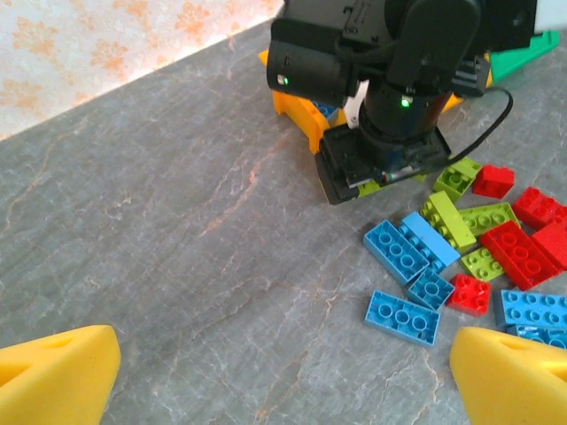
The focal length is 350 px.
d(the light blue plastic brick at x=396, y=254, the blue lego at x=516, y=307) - 11.8 cm.
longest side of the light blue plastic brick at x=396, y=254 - 6.5 cm.
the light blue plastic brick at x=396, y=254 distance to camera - 36.9 cm.
